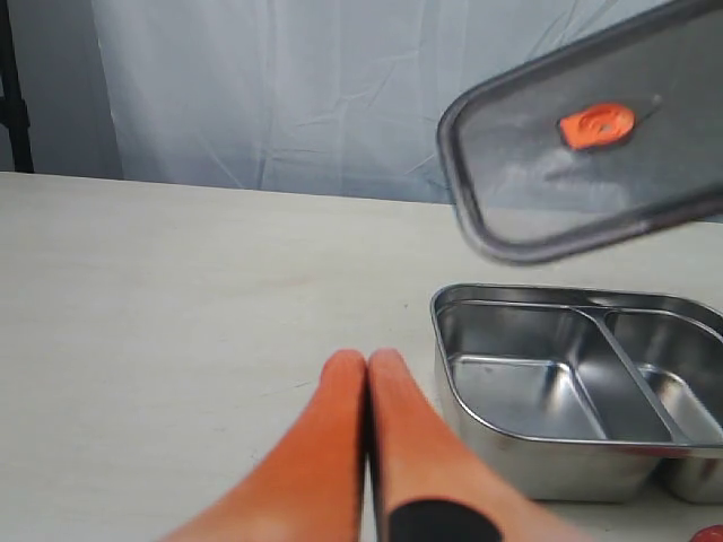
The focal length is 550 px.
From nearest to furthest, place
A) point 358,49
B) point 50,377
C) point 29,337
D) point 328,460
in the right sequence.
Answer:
point 328,460 → point 50,377 → point 29,337 → point 358,49

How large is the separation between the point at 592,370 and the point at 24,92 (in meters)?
0.717

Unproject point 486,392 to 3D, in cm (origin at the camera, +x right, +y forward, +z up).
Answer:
(9.1, 40.5, -10.6)

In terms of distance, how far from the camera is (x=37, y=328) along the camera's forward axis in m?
0.429

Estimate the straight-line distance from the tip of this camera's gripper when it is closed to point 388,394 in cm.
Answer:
2.6

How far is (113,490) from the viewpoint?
312mm

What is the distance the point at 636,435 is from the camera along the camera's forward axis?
34.1cm

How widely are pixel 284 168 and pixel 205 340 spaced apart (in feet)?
1.150

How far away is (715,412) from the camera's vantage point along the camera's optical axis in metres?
0.395

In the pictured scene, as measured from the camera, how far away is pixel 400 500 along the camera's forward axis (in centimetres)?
6.6

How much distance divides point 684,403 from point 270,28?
55.4 centimetres

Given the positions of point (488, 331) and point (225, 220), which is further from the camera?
point (225, 220)

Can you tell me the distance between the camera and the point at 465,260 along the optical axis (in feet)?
1.877

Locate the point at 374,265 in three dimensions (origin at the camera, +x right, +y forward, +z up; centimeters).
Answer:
(1.4, 54.9, -2.0)

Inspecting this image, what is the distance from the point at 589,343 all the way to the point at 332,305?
20.6 centimetres

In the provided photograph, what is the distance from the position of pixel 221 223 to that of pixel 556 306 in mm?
358

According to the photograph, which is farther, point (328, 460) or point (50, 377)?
point (50, 377)

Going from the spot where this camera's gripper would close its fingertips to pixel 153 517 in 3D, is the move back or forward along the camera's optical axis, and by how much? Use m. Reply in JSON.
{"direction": "forward", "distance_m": 0.180}

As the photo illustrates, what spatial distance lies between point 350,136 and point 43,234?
0.360 metres

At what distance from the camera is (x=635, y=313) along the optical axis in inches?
16.95

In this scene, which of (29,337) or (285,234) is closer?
(29,337)

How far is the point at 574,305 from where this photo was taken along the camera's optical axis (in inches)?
16.61

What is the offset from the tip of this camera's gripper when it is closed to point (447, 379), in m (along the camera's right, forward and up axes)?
(0.046, 0.185, -0.041)

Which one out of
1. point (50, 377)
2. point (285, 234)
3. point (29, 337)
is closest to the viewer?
point (50, 377)

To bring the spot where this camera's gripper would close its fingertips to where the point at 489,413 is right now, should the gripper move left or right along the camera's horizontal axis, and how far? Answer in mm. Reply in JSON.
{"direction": "right", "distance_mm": 88}

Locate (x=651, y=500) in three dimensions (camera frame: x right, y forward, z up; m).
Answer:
(0.173, 0.335, -0.152)

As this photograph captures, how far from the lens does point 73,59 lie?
0.680 m
